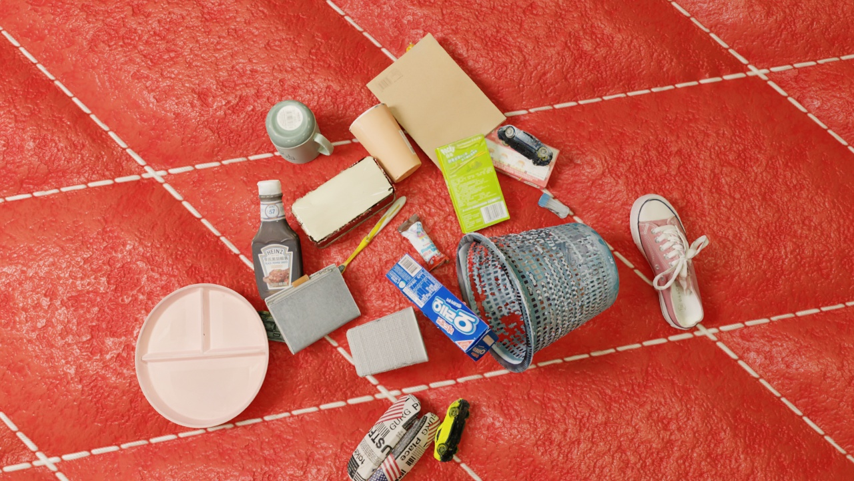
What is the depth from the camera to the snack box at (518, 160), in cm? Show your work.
Opposite edges: (485, 139), (553, 169)
Actual size across the line of sight ≈ 13.2 cm
Size in the image = sqrt((553 - 485)^2 + (169 - 139)^2) = 74 px
Focal length ≈ 610 px
Distance = focal length * actual size / size in the image = 610 * 13.2 / 74 = 108.8 cm
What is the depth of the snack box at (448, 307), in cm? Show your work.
Opposite edges: (394, 264), (488, 350)
Actual size across the line of sight ≈ 20.2 cm
Size in the image = sqrt((488 - 394)^2 + (350 - 264)^2) = 127 px
Distance = focal length * actual size / size in the image = 610 * 20.2 / 127 = 97.0 cm
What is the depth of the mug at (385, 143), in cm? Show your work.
Opposite edges: (364, 112), (410, 174)
Actual size across the line of sight ≈ 13.5 cm
Size in the image = sqrt((410 - 364)^2 + (174 - 112)^2) = 77 px
Distance = focal length * actual size / size in the image = 610 * 13.5 / 77 = 106.9 cm
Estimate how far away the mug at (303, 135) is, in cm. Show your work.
Opposite edges: (277, 102), (312, 160)
Actual size across the line of sight ≈ 11.4 cm
Size in the image = sqrt((312 - 277)^2 + (160 - 102)^2) = 68 px
Distance = focal length * actual size / size in the image = 610 * 11.4 / 68 = 102.3 cm
